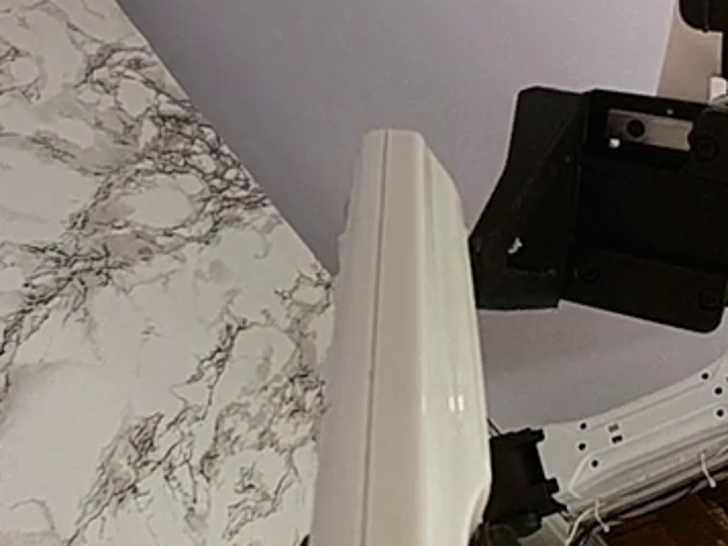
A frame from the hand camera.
**Question:** distance camera the spot at [563, 463]
Options: 536 millimeters | 1029 millimeters | 279 millimeters
**Answer:** 536 millimeters

**Question:** Please tell me the depth of the spot at [76, 322] as seen from the camera.
Options: 462 millimeters | 777 millimeters
**Answer:** 462 millimeters

**Question:** Which of these is closer to the viewer: the spot at [198, 80] or the spot at [578, 426]?
Options: the spot at [198, 80] | the spot at [578, 426]
**Answer:** the spot at [578, 426]

**Question:** Estimate how far the spot at [578, 426] lies from the spot at [198, 80] in the physical scene.
Options: 1080 millimeters | 4373 millimeters | 537 millimeters | 2173 millimeters
**Answer:** 537 millimeters

**Question:** Say the depth of the spot at [374, 157].
Options: 127 millimeters | 258 millimeters | 63 millimeters
**Answer:** 127 millimeters

**Question:** Tell me how far it is between the spot at [231, 119] and the spot at [76, 322].
Options: 1696 millimeters | 779 millimeters | 3694 millimeters | 357 millimeters
**Answer:** 357 millimeters

**Question:** Distance from the spot at [376, 345] to the spot at [374, 157]?
Options: 48 millimeters | 88 millimeters
**Answer:** 48 millimeters

